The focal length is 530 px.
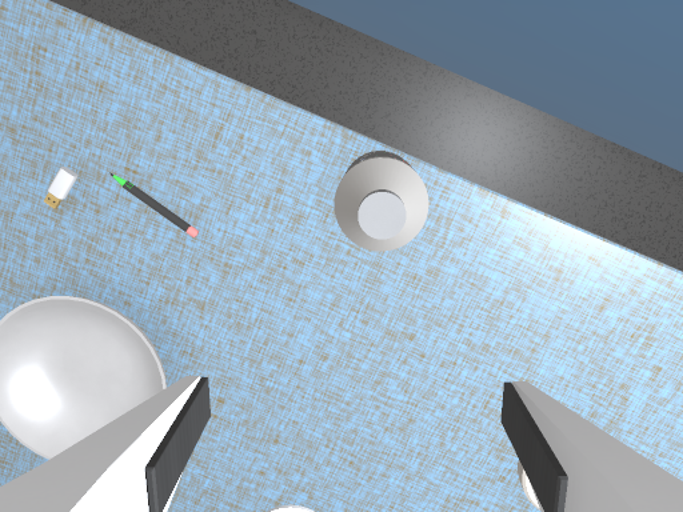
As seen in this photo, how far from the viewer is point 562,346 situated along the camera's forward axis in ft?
1.611

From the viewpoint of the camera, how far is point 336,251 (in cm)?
48.2

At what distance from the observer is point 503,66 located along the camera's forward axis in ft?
3.288

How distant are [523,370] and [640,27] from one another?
1.214 feet

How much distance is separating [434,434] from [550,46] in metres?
0.559

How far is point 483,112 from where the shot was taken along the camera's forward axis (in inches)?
53.10

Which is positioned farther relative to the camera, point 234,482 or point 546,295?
point 234,482

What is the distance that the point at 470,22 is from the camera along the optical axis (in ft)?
2.609

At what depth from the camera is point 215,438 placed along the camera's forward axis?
1.762 feet

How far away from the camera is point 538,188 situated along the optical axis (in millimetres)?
1387

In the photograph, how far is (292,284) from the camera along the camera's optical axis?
1.615 ft

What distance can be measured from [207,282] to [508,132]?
1081 mm

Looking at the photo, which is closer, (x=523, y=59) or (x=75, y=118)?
(x=75, y=118)

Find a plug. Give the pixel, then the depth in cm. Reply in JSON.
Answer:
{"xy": [60, 187], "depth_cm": 47.3}

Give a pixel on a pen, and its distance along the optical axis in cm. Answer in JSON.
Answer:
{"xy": [156, 206], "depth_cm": 47.4}

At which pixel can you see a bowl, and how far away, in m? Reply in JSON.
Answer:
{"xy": [71, 371], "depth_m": 0.524}

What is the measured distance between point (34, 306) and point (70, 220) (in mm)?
83

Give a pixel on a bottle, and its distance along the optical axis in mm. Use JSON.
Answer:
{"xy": [380, 204], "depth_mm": 325}

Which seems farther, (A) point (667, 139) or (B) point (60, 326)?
(A) point (667, 139)

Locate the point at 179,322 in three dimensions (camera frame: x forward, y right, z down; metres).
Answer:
(0.508, -0.156, 0.064)

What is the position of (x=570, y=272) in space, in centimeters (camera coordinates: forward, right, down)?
(47.4, 20.6, 1.5)
